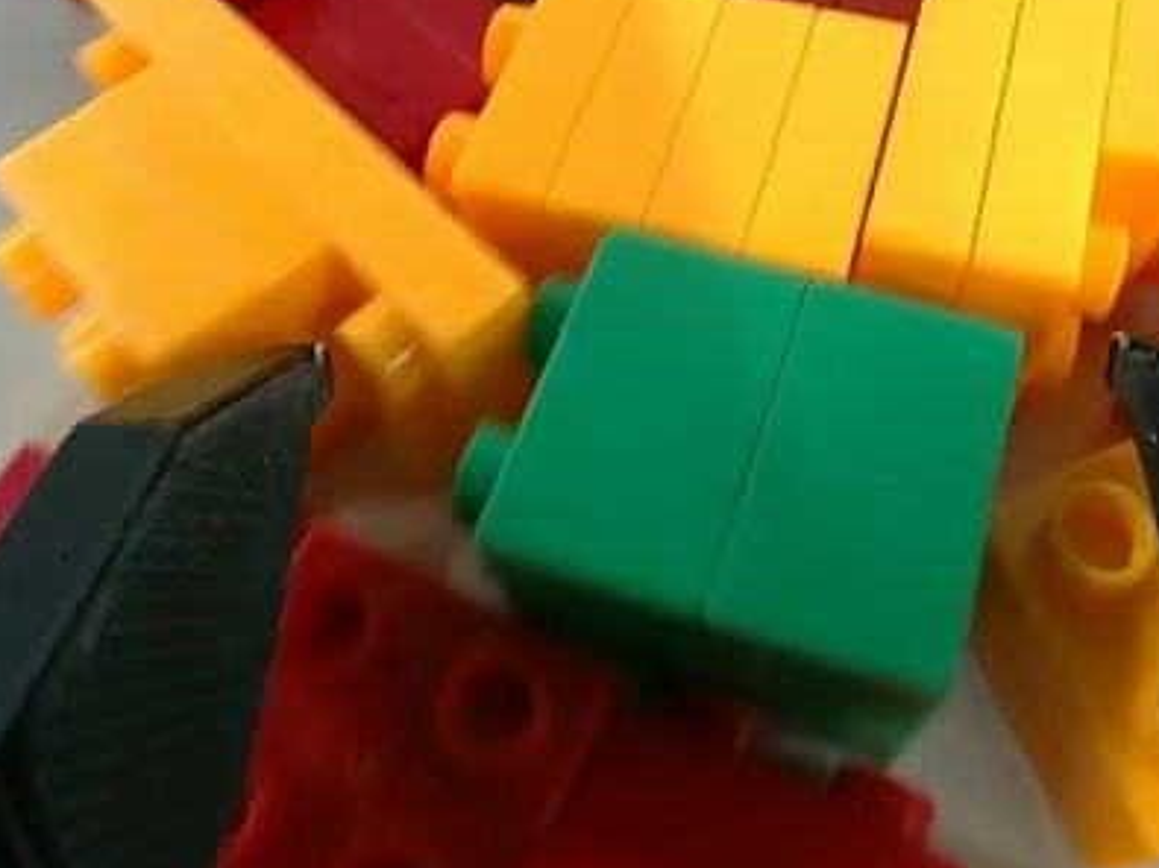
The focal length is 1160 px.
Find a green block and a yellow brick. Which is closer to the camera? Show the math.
Green block: at (846, 579), depth: about 8.3 cm
Yellow brick: at (808, 224), depth: about 10.5 cm
Comparison: 8.3 < 10.5
Closer to the camera: green block
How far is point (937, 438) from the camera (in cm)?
8.9
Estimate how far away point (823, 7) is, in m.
0.130
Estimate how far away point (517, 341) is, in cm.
10.7
